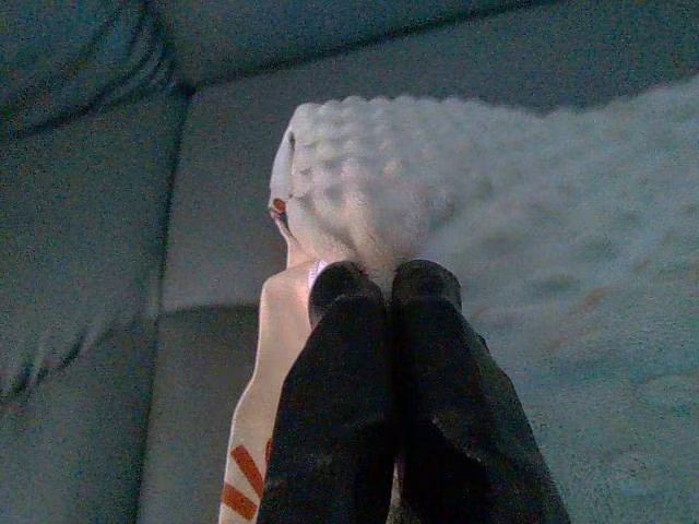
Do you have the fabric in sight?
=> Yep
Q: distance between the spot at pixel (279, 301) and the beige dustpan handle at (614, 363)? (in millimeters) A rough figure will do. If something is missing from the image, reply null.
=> null
